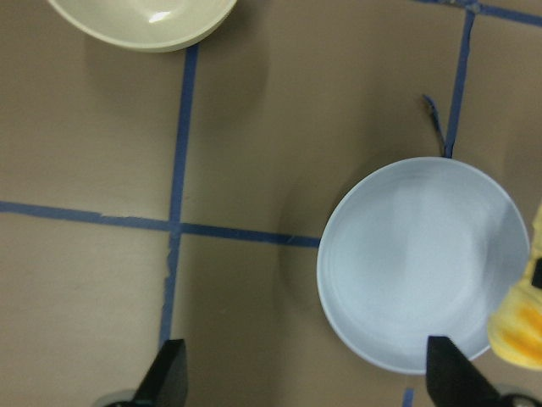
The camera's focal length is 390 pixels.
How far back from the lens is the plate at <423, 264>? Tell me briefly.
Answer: The plate at <423, 264> sits about 0.373 meters away.
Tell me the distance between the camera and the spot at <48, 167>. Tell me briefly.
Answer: 0.335 meters.
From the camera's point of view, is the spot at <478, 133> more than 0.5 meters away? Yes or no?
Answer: no
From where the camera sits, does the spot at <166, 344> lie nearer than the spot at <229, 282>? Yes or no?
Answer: yes
